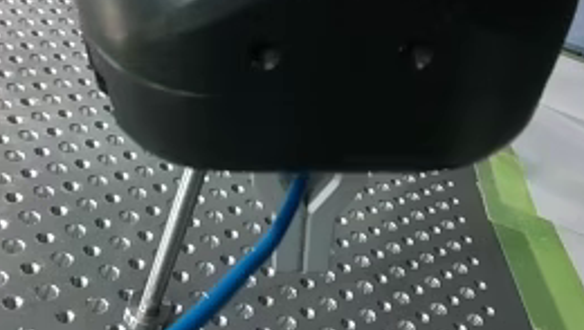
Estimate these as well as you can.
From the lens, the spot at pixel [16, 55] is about 40 cm away.
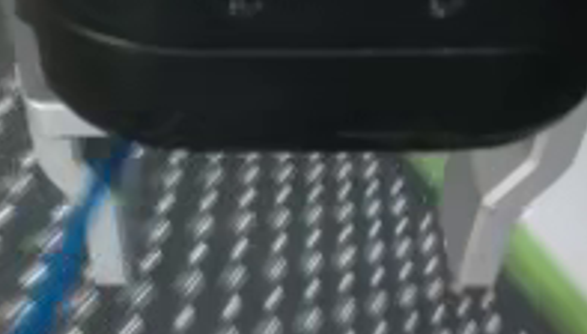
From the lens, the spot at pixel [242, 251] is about 28 cm away.
